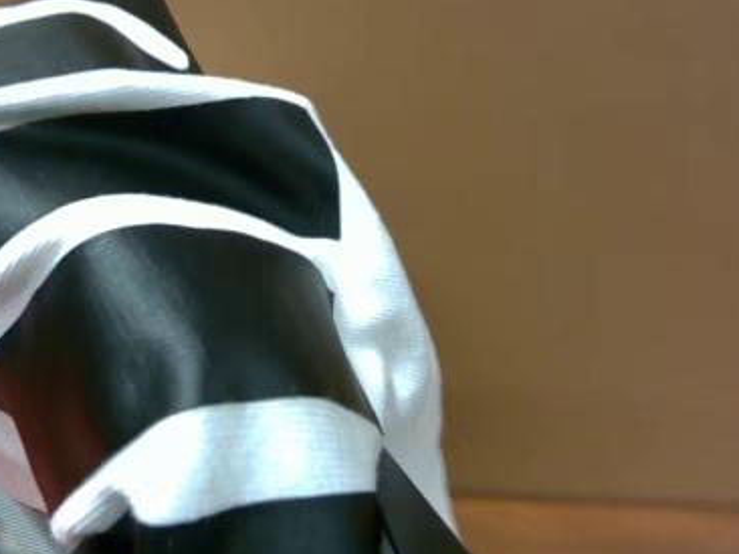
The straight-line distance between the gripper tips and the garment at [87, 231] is 0.04 m.
